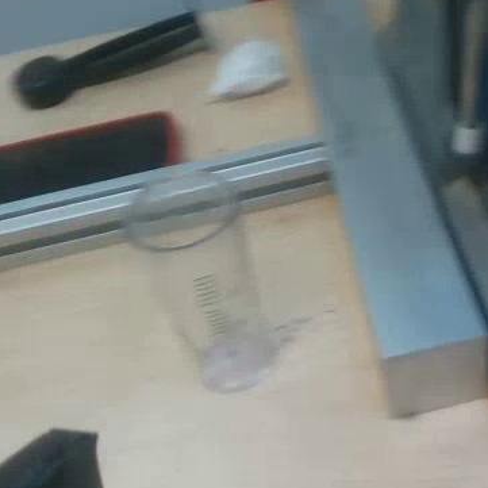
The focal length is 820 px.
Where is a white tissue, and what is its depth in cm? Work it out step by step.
Location: (253, 66)
Edge pixels: (216, 76), (283, 60)
Apparent size = √((283 − 216)² + (76 − 60)²) = 69 px
True size ≈ 5.4 cm
Distance = focal length × true size / apparent size = 820 × 5.4 / 69 = 64.2 cm
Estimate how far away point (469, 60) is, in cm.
39.6
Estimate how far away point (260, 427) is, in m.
0.428
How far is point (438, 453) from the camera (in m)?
0.404
